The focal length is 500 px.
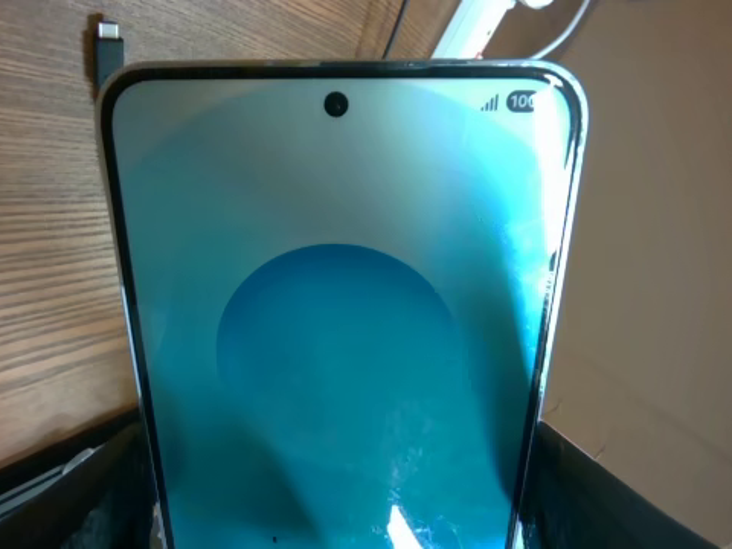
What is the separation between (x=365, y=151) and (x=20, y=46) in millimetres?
187

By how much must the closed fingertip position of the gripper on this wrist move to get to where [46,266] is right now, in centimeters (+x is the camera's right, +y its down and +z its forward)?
(-16.6, -3.9, 16.0)

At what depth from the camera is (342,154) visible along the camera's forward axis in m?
0.070

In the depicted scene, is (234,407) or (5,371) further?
(5,371)

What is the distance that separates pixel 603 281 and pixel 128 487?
843 millimetres

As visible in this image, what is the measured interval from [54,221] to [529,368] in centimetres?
24.9

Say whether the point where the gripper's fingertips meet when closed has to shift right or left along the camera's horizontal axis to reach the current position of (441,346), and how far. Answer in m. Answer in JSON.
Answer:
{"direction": "right", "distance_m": 0.018}

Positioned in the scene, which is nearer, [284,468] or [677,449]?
[284,468]

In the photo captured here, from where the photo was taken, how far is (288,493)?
8.4 centimetres

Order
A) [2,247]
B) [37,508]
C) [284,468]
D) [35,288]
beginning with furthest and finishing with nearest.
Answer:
[35,288] → [2,247] → [284,468] → [37,508]

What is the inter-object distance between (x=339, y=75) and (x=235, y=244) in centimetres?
2.8

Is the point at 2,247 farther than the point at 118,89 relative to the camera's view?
Yes

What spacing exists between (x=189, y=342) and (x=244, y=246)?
18 millimetres

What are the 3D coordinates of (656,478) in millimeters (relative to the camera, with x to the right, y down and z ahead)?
(475, 334, 830)

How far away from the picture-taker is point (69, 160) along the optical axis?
22.7 centimetres

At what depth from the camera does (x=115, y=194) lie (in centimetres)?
6.9

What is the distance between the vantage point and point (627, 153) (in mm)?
770

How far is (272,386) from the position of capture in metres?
0.079

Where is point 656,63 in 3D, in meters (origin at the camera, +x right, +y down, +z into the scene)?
(0.422, -0.308, 0.739)

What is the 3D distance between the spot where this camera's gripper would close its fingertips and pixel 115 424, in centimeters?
38.7

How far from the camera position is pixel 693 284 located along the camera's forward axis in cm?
76.0

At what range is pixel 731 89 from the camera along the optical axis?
705mm

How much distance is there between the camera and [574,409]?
0.870 m

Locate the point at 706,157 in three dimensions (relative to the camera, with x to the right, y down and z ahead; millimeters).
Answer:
(486, -167, 728)

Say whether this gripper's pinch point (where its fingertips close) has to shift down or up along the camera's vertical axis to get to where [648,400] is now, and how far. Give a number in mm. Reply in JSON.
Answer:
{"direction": "down", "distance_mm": 168}

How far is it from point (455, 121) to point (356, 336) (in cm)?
3.5

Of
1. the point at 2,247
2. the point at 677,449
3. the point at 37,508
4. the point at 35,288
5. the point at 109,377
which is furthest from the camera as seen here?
the point at 677,449
